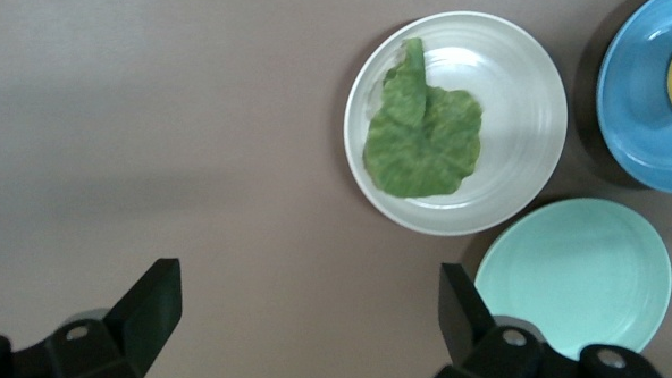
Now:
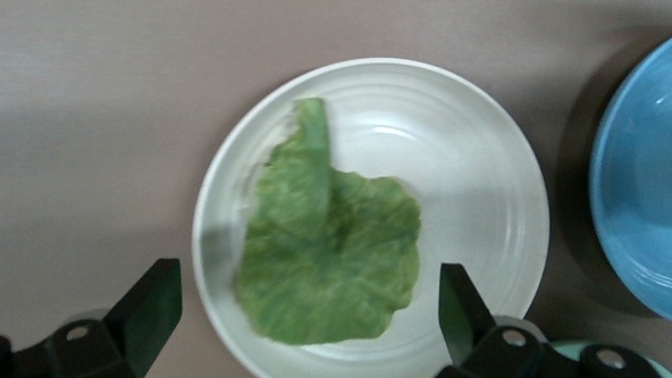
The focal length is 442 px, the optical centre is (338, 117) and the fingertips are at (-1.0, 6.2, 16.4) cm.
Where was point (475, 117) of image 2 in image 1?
[521, 51]
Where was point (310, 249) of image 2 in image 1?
[411, 135]
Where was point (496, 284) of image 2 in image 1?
[530, 162]
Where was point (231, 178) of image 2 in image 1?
[362, 90]
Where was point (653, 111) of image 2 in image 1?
[644, 46]
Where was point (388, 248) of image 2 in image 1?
[460, 136]
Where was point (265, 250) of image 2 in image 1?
[381, 136]
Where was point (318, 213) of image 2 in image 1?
[419, 111]
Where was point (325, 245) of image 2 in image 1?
[421, 132]
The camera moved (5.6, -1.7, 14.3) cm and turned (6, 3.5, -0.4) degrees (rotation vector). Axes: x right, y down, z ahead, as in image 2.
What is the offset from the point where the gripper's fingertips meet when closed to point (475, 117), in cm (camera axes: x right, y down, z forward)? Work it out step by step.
Match in image 1: (521, 51)
Lens distortion: small, but there's too little parallax to triangulate reliably
Estimated depth ≈ 25.0 cm
Right of the camera = (x - centre x) · depth / focal length = (475 - 338) · 25.0 / 442 = 7.7 cm
Down from the camera = (y - centre y) · depth / focal length = (117 - 117) · 25.0 / 442 = 0.0 cm
Offset = (right, down, depth) - fingertips = (7.7, 0.0, 25.0) - (-1.0, 6.2, 16.4) = (8.7, -6.2, 8.6) cm
Between the fingers? no
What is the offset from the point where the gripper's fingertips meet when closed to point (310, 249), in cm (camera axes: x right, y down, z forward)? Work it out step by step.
Match in image 1: (411, 135)
Lens distortion: small
Corrected for the turn = (411, 135) rotated by (-6, -3.5, 0.4) degrees = (384, 182)
Shift in x = 384 - 310 = 74 px
Pixels from centre = 384 - 338 = 46 px
Depth = (focal length · move right - pixels from centre · move ahead) / shift = (442 · 5.6 - 46 · 14.3) / 74 = (2475.2 - 657.8) / 74 = 1817.4 / 74 = 24.6 cm
Right of the camera = (x - centre x) · depth / focal length = (310 - 338) · 24.6 / 442 = -1.6 cm
Down from the camera = (y - centre y) · depth / focal length = (249 - 117) · 24.6 / 442 = 7.3 cm
Offset = (right, down, depth) - fingertips = (-1.6, 7.3, 24.6) - (-1.0, 6.2, 16.4) = (-0.6, 1.1, 8.2) cm
Between the fingers? no
